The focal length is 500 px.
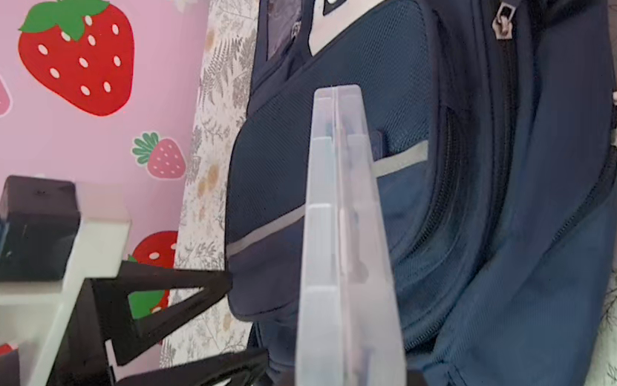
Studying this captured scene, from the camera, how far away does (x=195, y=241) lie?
750 mm

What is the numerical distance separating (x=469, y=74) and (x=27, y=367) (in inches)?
9.43

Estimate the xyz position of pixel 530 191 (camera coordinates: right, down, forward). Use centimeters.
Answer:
(10.0, -0.1, 21.8)

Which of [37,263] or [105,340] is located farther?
[105,340]

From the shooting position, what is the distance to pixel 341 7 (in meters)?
0.35

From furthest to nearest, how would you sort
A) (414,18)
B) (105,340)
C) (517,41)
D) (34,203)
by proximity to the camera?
(105,340) → (414,18) → (517,41) → (34,203)

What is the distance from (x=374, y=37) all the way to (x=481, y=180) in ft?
0.36

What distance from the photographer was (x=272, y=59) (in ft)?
1.52

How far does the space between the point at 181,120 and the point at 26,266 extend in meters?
0.70

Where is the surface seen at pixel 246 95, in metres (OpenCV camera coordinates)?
(-0.080, -0.127, 0.674)

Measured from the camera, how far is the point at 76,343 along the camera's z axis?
265mm

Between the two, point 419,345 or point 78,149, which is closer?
point 419,345

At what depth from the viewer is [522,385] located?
23.9cm

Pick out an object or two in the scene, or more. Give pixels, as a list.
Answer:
- clear case [347, 301]

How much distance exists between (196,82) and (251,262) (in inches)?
23.90

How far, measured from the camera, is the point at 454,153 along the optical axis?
231mm

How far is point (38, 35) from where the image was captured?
0.78 m

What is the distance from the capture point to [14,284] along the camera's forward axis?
21.5cm
